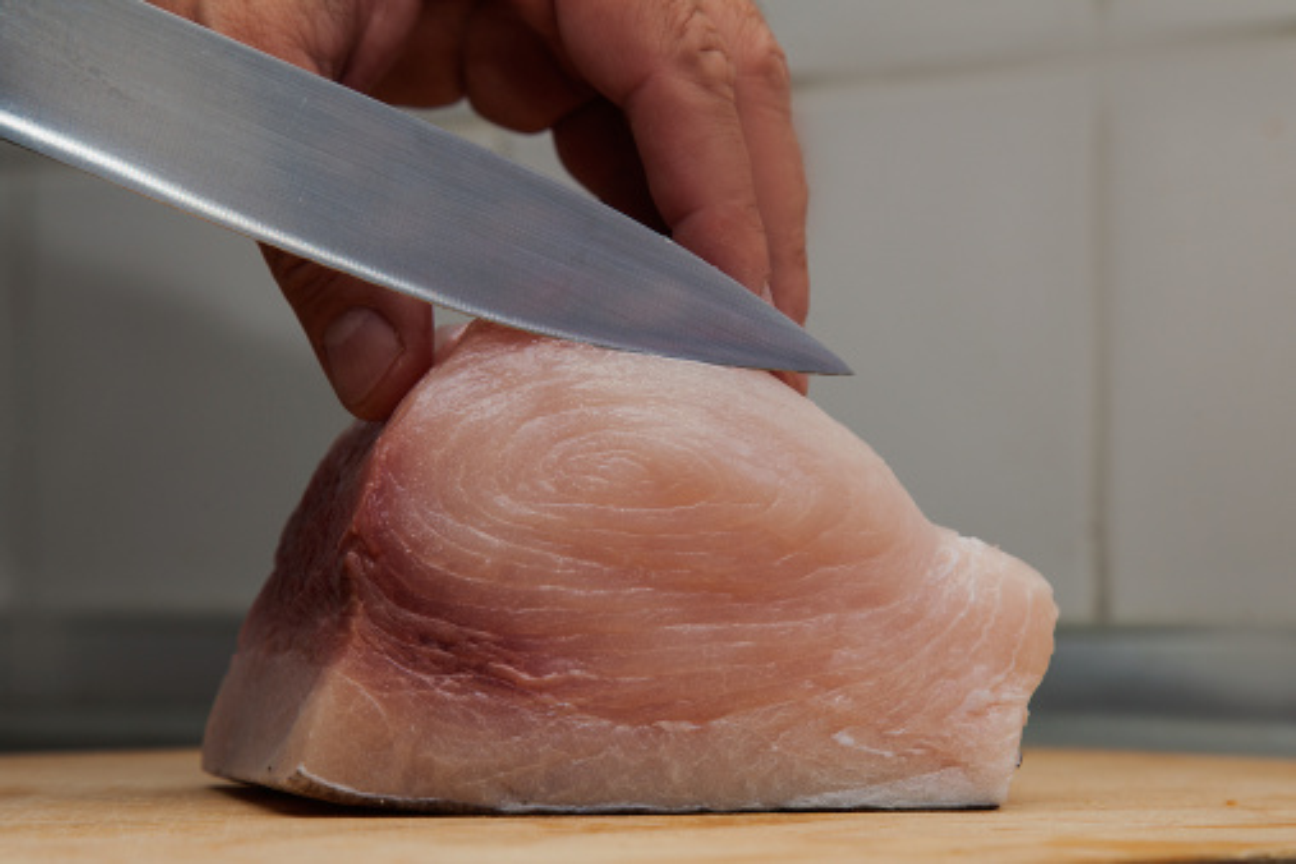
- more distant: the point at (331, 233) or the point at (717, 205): the point at (717, 205)
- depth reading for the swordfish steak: 19.8 inches
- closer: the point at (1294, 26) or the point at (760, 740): the point at (760, 740)
